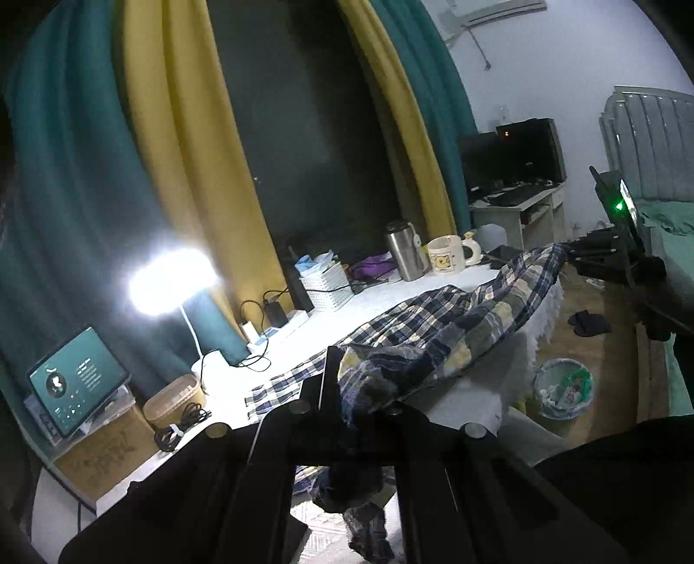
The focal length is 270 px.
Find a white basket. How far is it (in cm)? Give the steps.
Pixel: (333, 279)
Opposite edges: (309, 297), (348, 281)
Size in the image = √((348 - 309)² + (297 - 281)²) = 42 px
Physical size ≈ 12.1 cm
Depth = focal length × physical size / size in the image = 270 × 12.1 / 42 = 77.8 cm
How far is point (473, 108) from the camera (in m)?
1.521
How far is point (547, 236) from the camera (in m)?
1.302
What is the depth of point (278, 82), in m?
0.725
